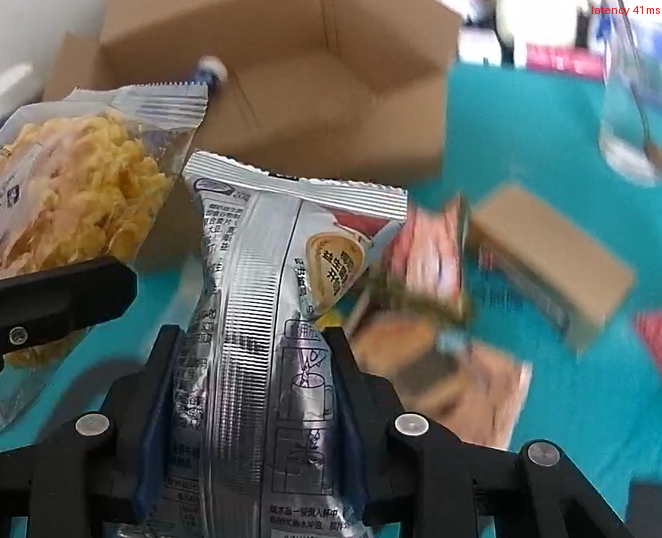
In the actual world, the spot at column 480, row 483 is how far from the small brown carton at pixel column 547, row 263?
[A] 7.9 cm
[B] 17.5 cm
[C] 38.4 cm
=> [B]
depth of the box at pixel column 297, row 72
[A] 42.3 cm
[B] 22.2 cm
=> [A]
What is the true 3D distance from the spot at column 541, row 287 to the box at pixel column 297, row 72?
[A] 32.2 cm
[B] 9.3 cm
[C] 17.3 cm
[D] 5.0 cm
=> [A]
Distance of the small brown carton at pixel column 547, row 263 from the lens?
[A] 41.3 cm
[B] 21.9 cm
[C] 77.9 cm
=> [B]
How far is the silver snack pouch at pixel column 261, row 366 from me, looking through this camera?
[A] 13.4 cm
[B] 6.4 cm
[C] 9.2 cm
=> [C]
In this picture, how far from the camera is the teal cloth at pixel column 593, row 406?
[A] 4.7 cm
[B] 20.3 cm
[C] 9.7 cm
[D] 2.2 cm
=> [B]
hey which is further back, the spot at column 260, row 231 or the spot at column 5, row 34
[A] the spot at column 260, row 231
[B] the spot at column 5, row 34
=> [B]
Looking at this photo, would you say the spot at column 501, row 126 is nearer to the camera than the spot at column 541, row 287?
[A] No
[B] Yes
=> [A]
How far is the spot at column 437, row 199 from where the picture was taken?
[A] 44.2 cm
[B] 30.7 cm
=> [B]
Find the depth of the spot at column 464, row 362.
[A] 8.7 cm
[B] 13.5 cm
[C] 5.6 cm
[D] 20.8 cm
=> [D]
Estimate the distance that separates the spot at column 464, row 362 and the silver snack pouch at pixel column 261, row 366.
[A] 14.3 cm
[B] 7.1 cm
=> [A]
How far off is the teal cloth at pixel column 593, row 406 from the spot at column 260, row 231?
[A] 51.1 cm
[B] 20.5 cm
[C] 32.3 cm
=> [B]
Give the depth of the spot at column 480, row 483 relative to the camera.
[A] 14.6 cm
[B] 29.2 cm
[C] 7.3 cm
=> [C]
